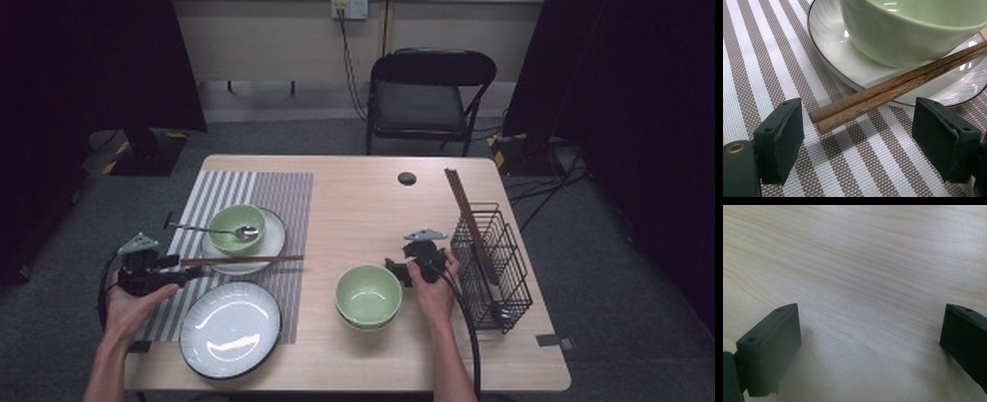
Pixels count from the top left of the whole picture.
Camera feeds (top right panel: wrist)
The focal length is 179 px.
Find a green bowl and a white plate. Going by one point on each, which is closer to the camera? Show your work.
Green bowl: pixel (914, 28), depth ≈ 10.9 cm
White plate: pixel (831, 45), depth ≈ 17.8 cm
Comparison: 10.9 < 17.8
Answer: green bowl
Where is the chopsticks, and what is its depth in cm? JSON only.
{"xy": [897, 84], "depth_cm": 12.7}
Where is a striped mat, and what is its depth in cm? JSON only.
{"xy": [749, 61], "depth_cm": 16.3}
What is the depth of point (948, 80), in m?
0.175
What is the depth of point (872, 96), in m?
0.119
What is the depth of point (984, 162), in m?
0.061
